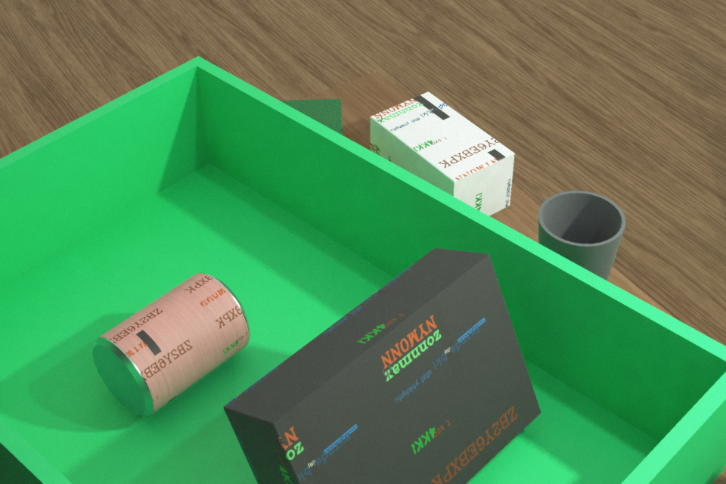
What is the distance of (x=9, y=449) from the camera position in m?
0.743

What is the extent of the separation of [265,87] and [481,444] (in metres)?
2.109

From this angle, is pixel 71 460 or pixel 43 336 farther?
pixel 43 336

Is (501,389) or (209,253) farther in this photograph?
(209,253)

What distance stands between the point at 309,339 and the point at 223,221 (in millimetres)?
183

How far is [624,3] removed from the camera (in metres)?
3.143

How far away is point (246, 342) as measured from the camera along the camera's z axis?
3.082 ft

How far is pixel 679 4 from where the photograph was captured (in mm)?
3133

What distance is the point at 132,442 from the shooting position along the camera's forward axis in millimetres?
895

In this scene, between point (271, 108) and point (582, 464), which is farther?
point (271, 108)

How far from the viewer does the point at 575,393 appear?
92.7 cm

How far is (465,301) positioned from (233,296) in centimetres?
20.8

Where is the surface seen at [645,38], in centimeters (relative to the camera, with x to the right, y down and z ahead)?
(74.9, -54.0, 300.3)

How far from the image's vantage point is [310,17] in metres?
3.107

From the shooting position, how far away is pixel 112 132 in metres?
1.049

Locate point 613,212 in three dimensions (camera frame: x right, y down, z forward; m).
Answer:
(0.210, -0.025, 0.947)

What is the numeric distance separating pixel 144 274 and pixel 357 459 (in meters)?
0.364

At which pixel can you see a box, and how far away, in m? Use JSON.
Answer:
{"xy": [395, 386], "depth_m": 0.777}
